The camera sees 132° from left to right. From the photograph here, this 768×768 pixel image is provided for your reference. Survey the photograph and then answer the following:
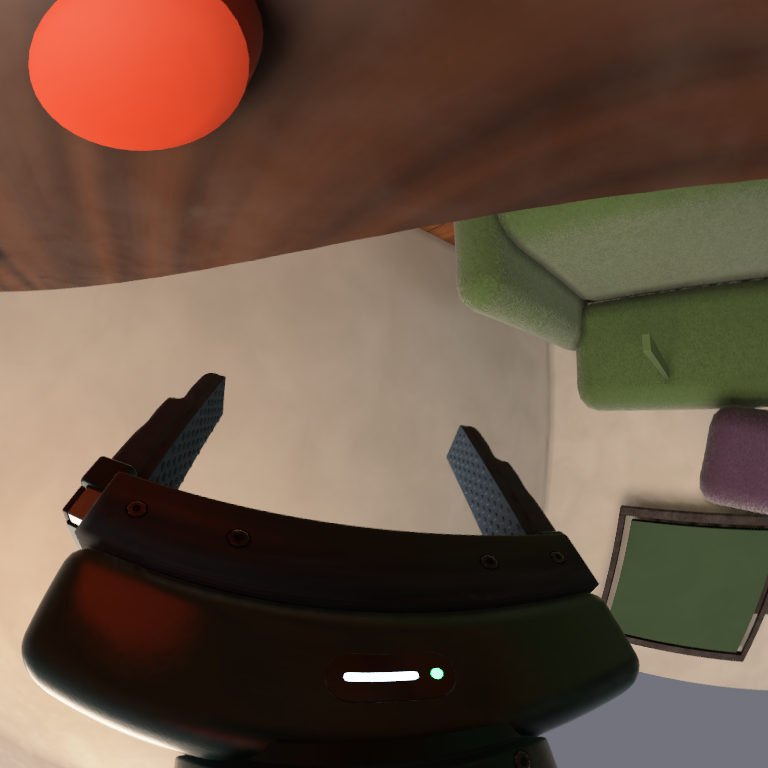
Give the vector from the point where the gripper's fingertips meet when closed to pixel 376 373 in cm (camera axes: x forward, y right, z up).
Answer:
(111.1, -0.9, 5.7)

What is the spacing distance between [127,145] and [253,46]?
0.04 m

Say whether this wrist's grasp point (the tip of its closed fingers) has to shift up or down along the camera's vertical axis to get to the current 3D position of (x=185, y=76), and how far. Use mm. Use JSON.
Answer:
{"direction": "up", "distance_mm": 82}

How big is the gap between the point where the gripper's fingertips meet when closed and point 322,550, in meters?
0.10

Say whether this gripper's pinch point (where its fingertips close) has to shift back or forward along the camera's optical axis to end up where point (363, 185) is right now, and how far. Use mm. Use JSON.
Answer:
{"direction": "back", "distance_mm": 31}

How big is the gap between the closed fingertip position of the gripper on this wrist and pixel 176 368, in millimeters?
890

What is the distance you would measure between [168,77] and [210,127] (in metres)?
0.02

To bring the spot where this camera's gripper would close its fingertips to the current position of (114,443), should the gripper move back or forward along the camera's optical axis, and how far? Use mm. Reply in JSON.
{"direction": "forward", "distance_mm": 549}

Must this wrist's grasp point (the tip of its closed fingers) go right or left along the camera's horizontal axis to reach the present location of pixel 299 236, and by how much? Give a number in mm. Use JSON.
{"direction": "left", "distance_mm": 27}

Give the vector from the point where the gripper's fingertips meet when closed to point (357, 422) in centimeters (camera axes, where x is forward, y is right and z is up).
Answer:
(104.9, -7.7, -12.3)

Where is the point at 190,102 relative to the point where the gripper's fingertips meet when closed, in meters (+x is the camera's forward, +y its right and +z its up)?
(-0.103, -0.025, 0.081)

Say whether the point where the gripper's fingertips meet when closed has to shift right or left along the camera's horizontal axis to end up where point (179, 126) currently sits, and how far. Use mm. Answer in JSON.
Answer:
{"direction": "left", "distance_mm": 32}

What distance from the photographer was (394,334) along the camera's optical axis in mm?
1324

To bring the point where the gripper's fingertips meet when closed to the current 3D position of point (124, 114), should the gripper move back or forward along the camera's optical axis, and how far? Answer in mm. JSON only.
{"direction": "back", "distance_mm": 107}

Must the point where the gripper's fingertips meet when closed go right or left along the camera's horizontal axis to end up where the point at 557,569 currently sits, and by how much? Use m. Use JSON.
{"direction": "right", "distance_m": 0.059}

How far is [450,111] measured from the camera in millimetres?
77

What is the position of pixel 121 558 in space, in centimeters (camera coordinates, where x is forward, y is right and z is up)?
(3.8, -4.4, -2.9)

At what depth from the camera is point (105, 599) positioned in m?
0.03

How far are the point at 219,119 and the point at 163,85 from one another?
0.76 inches

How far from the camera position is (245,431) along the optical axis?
0.95 m
